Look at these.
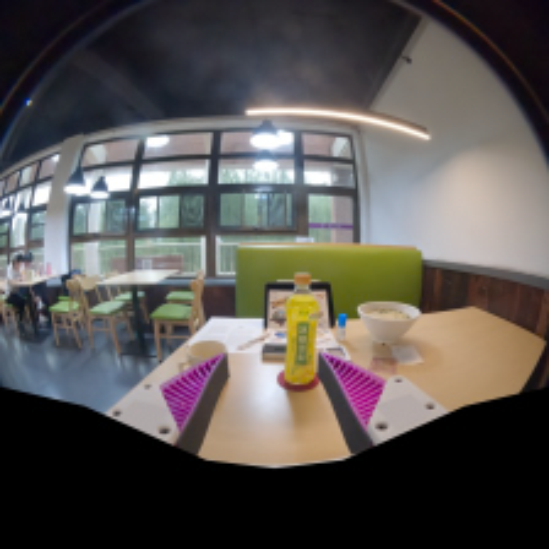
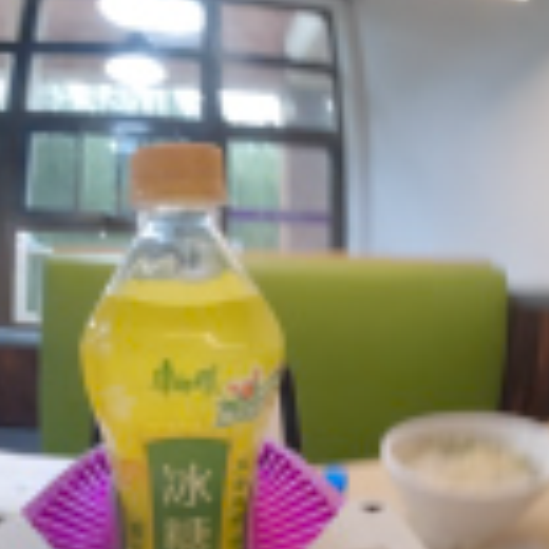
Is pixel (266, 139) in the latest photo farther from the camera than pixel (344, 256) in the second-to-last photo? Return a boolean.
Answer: True
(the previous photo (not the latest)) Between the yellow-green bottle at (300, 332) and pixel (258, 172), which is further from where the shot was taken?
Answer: Pixel (258, 172).
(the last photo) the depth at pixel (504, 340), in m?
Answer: ~1.34 meters.
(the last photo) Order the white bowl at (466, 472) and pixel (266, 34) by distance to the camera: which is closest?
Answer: The white bowl at (466, 472).
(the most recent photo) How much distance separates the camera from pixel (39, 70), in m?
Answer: ~2.55 meters.
